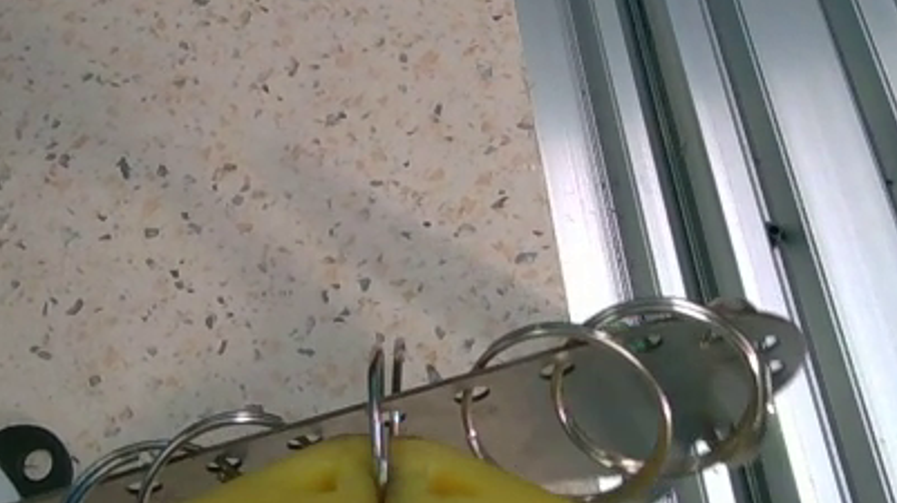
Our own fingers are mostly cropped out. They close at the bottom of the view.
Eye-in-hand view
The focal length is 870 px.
<question>Sideways and up-down adjustment to point the claw at the rail at [707, 39] (metres)? Just the number. Positive means right and up.</question>
<answer>[0.080, 0.004]</answer>
<question>Please estimate how far the rail at [707, 39] lies ahead of the gripper tips along its pointing axis. Give it in metres. Just the number.</question>
<answer>0.142</answer>
